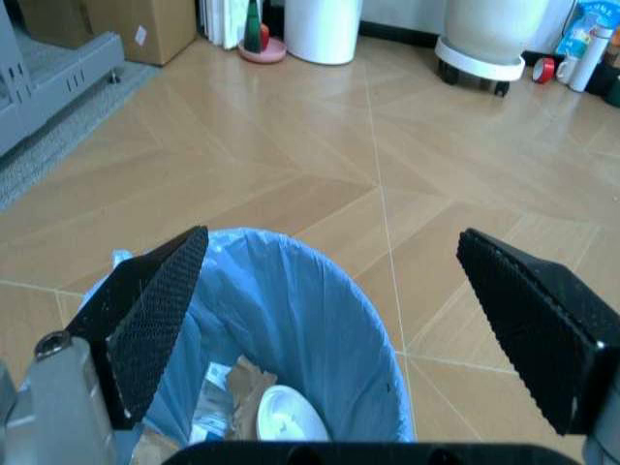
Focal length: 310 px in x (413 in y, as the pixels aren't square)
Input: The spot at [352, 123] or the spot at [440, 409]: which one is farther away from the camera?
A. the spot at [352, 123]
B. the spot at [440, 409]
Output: A
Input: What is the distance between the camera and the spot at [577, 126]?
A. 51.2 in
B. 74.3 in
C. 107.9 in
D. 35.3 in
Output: A
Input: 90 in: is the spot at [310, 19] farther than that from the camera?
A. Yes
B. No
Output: B
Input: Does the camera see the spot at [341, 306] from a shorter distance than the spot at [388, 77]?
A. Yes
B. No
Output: A
